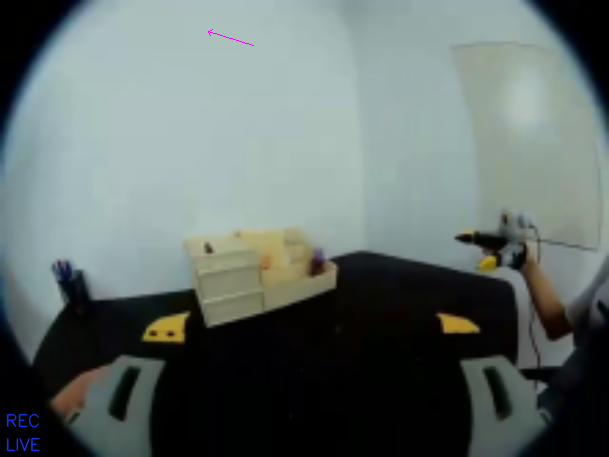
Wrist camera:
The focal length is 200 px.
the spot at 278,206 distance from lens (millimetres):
633
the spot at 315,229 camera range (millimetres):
738
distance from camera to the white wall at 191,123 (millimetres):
426
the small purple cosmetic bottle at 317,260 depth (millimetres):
515
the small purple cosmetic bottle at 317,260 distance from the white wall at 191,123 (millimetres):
509
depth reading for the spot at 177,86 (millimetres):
370
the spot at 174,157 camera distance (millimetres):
417
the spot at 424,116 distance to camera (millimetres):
605
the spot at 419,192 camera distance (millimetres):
693
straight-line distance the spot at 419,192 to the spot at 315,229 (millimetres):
434
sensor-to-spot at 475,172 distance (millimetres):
509
